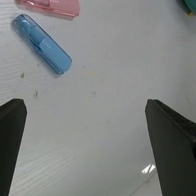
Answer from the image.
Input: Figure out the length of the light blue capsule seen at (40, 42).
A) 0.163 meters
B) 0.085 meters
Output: B)
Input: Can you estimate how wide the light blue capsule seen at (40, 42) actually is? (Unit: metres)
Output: 0.025 meters
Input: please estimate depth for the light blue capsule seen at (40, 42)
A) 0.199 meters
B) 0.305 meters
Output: B)
